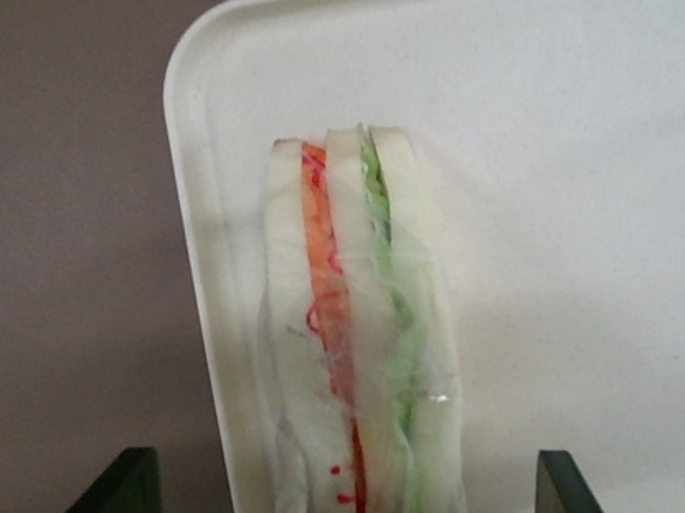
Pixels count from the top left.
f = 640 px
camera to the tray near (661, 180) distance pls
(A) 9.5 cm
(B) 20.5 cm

B

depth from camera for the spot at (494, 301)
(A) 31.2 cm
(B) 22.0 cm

B

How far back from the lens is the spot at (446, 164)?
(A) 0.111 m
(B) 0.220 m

B

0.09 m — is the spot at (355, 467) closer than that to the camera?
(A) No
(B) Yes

A

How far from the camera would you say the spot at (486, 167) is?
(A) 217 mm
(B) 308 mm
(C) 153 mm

A

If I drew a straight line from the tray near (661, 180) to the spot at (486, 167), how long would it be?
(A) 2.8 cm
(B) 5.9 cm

B

